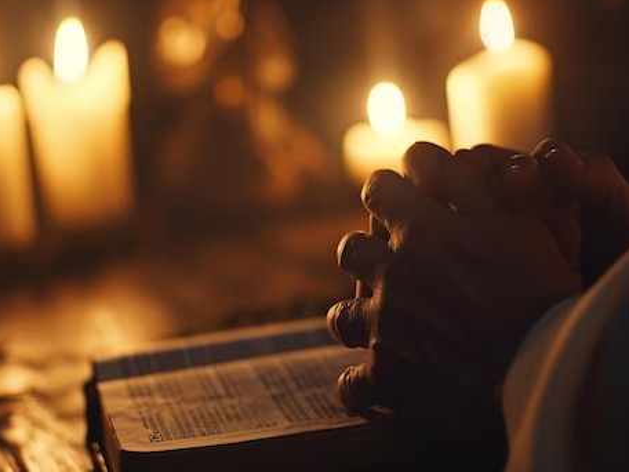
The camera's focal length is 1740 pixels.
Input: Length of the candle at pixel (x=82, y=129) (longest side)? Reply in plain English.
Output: Roughly 12.0 centimetres.
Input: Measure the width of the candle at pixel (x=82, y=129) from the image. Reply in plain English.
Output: Best guess: 5.6 centimetres.
